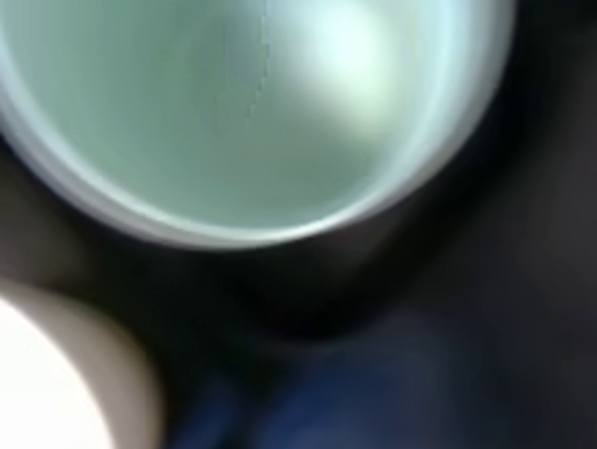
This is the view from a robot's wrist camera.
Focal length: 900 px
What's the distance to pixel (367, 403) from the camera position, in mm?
It's about 207 mm away.

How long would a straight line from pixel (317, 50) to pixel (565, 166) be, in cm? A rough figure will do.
It's about 6 cm.

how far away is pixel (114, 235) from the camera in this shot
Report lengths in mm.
Estimated at 207 mm.

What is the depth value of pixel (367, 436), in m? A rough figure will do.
The camera is 0.21 m from pixel (367, 436).

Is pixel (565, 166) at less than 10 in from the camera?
Yes.

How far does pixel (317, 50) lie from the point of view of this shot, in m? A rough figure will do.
Looks like 0.19 m.

